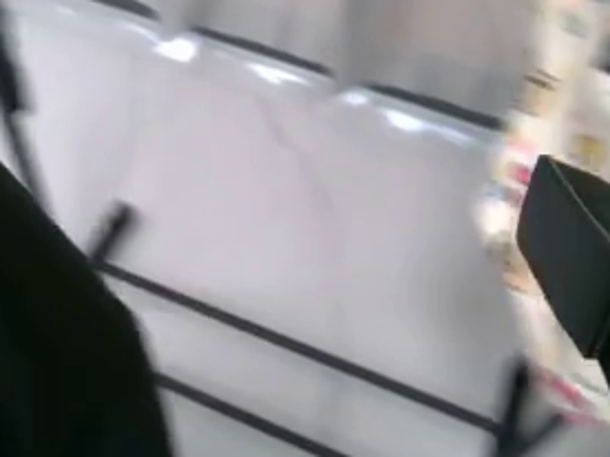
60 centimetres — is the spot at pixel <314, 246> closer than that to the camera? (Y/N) N.
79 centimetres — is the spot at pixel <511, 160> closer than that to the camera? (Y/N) Y.
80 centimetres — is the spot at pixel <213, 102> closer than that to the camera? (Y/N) N.
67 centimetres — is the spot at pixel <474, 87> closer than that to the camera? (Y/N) N.
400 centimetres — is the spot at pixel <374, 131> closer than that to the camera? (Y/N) Y.
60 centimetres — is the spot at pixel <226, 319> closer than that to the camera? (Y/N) N.
